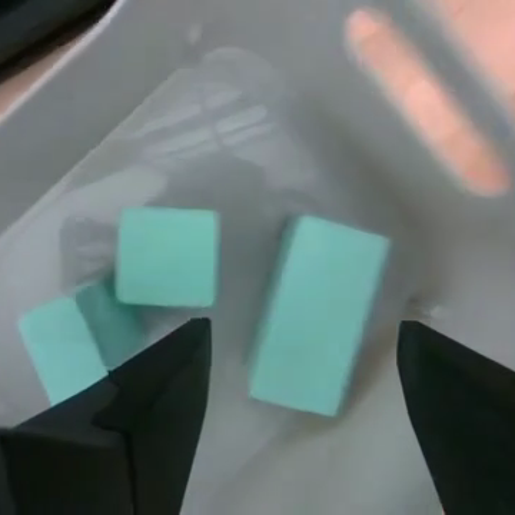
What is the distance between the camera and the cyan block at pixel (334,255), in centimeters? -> 12.6 centimeters.
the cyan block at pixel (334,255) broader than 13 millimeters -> Yes.
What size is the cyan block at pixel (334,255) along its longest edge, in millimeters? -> 53 millimeters.
